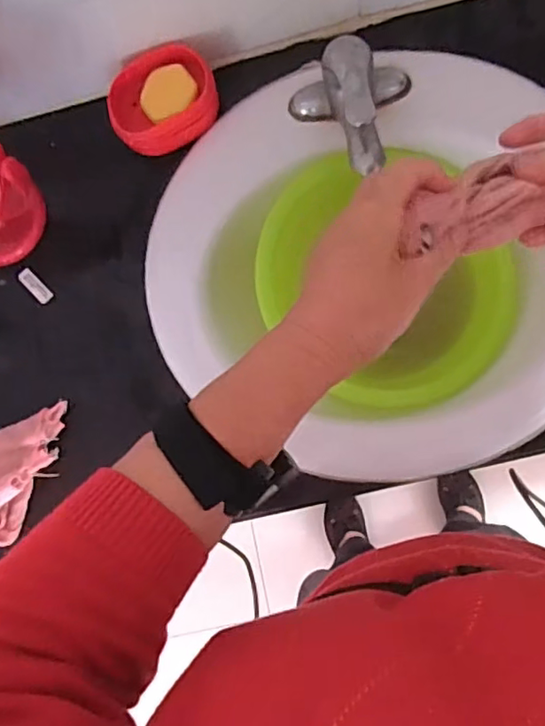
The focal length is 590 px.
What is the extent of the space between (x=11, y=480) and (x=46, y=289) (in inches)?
8.46

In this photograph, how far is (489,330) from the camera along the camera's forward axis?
63.6 cm

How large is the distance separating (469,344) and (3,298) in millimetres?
520

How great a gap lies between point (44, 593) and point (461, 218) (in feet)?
0.98

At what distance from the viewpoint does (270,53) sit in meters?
0.67

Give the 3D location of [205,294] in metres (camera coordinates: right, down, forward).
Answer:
(-0.070, -0.073, 0.630)

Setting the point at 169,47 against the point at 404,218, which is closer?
the point at 404,218

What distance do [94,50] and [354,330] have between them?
18.60 inches

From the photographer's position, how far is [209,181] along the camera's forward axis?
622 millimetres

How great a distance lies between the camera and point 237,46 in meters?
0.65

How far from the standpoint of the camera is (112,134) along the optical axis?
2.193 ft

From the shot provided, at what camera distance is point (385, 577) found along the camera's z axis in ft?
1.22

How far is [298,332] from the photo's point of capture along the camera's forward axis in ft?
1.07

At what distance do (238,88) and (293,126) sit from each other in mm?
97

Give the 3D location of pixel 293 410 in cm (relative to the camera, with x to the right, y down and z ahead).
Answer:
(1.2, 2.6, 32.1)

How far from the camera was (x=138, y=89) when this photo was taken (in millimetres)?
641

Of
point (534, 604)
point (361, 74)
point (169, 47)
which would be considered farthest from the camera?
point (169, 47)

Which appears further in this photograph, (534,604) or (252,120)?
(252,120)

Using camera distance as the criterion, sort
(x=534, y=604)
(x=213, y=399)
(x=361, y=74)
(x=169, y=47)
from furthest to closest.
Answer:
(x=169, y=47) → (x=361, y=74) → (x=213, y=399) → (x=534, y=604)

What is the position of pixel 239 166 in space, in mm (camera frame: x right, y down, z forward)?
(-33, -208, 624)

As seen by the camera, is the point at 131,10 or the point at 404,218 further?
the point at 131,10

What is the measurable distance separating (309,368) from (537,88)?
0.50 meters

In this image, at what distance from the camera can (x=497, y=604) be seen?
0.27 metres
